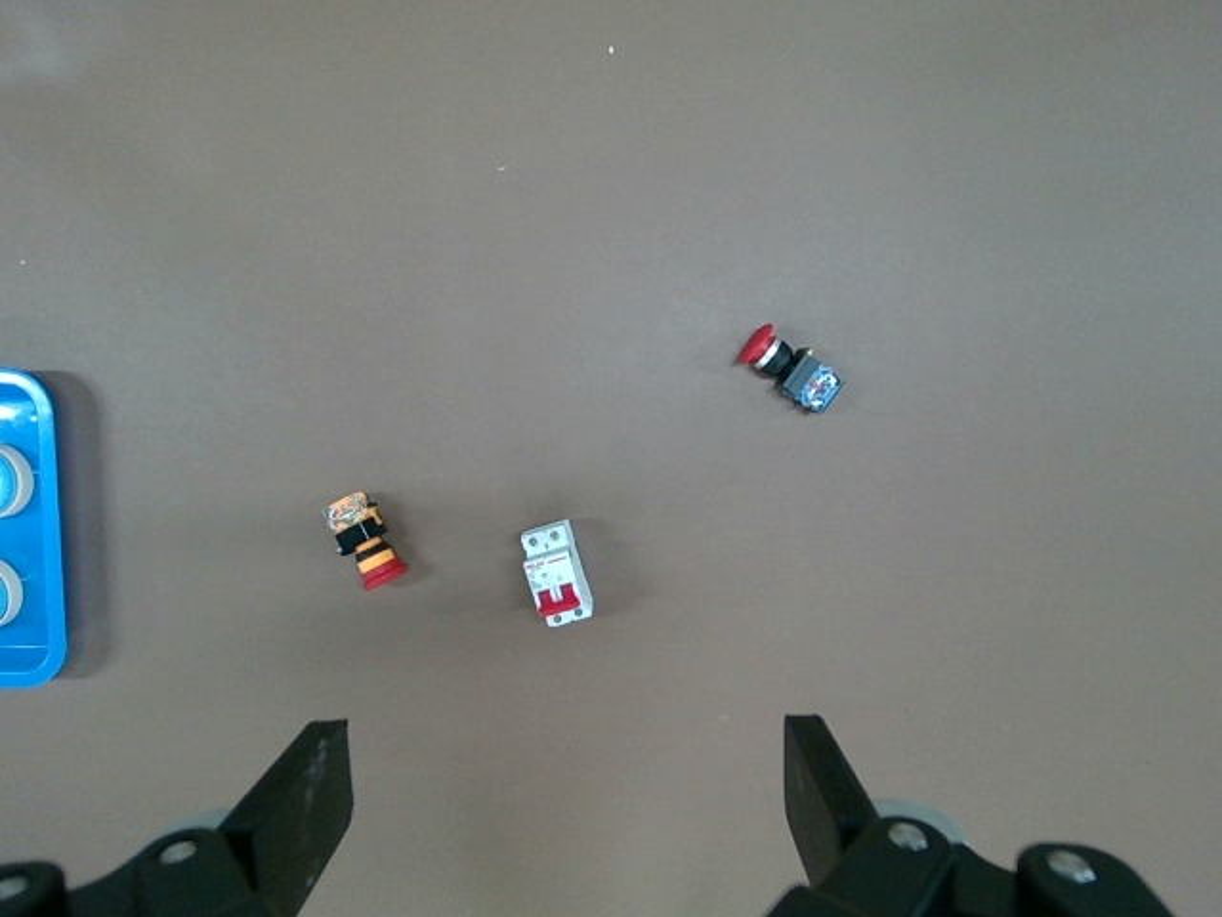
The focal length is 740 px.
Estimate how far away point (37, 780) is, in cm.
64.7
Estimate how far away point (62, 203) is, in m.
0.60
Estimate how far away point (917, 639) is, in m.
0.62
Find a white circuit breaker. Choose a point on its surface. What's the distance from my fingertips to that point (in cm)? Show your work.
Where the fingertips would meet: pixel (566, 730), depth ≈ 16.4 cm
White circuit breaker: pixel (562, 597), depth ≈ 55.8 cm
Forward = object depth - fingertip depth = 55.8 - 16.4 = 39.4 cm
Right of the fingertips ≈ -2.9 cm
Down from the fingertips ≈ 4.3 cm
Straight-line distance = √(forward² + right² + down²) = √(39.4² + (-2.9)² + 4.3²) = 39.7 cm
